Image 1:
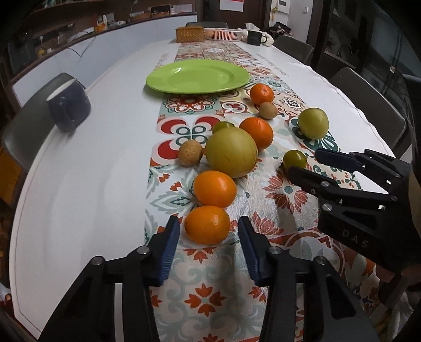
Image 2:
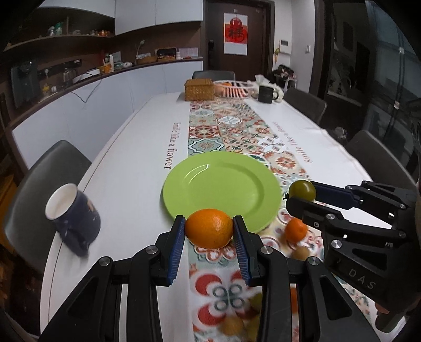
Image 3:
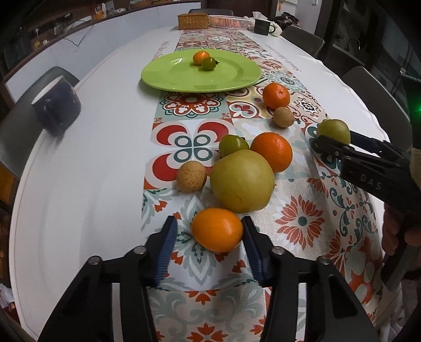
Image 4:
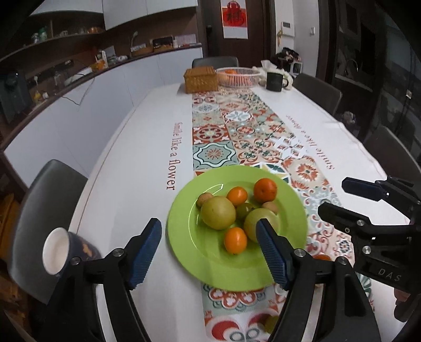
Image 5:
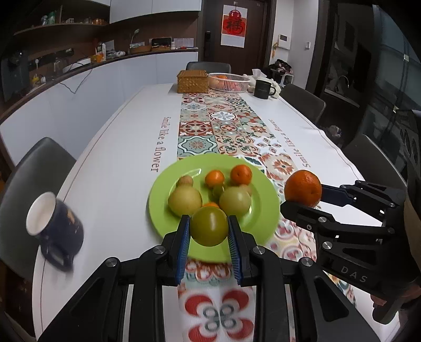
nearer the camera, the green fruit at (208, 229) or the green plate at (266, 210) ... the green fruit
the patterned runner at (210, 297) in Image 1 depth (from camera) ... 10.4 cm
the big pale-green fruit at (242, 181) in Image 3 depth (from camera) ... 10.5 cm
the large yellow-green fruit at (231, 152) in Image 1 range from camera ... 13.5 cm
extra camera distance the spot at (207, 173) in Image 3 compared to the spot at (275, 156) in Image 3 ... 2.8 cm
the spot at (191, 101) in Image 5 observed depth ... 64.2 cm
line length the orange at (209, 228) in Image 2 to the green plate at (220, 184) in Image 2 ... 21.7 cm
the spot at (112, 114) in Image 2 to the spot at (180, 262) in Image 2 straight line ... 150.3 cm
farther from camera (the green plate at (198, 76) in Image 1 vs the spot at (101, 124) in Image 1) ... the green plate at (198, 76) in Image 1
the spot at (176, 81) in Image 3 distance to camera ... 23.1 cm
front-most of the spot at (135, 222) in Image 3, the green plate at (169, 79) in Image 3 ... the spot at (135, 222) in Image 3
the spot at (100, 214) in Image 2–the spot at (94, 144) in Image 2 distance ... 104.2 cm
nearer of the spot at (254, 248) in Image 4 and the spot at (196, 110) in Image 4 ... the spot at (254, 248) in Image 4
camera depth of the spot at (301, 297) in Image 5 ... 4.9 cm
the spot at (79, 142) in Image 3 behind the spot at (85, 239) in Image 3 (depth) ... 6.0 cm
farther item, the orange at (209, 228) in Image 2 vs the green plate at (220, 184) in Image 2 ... the green plate
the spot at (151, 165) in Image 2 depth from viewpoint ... 37.8 cm
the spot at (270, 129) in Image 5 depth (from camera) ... 49.6 cm
